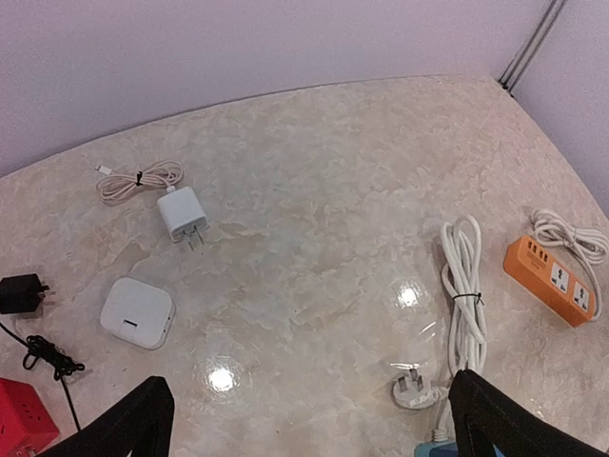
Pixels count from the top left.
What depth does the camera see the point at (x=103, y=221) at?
The camera is 0.33 m from the point at (x=103, y=221).
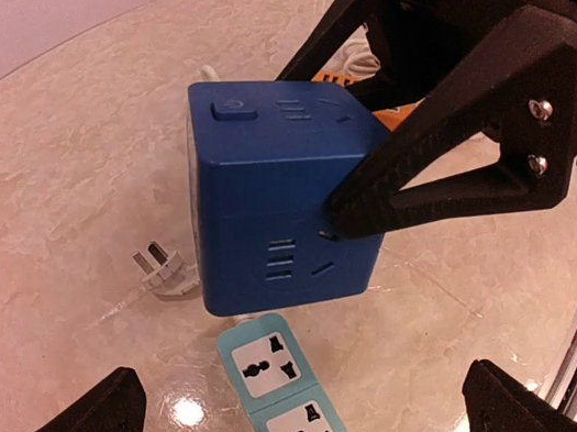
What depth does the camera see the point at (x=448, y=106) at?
The camera is 0.08 m from the point at (x=448, y=106).
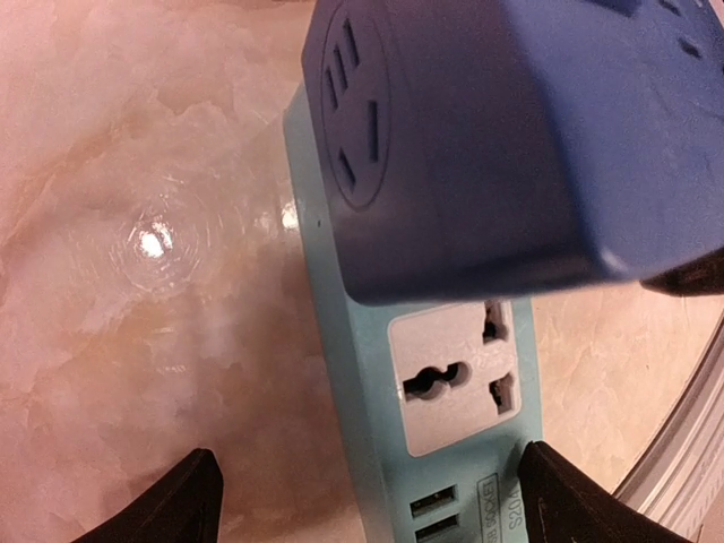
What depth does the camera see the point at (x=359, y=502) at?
The camera is 0.11 m from the point at (x=359, y=502).
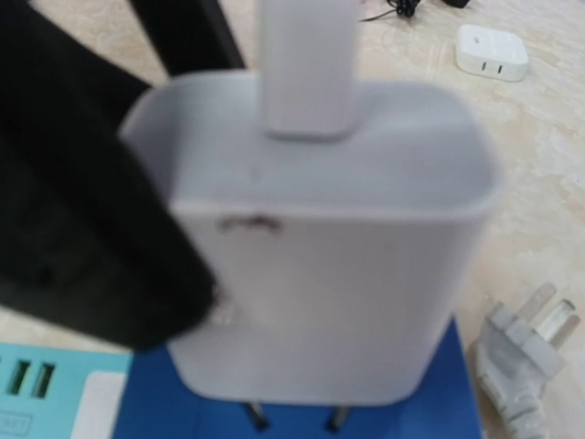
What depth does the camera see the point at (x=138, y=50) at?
The camera is 0.36 m from the point at (x=138, y=50).
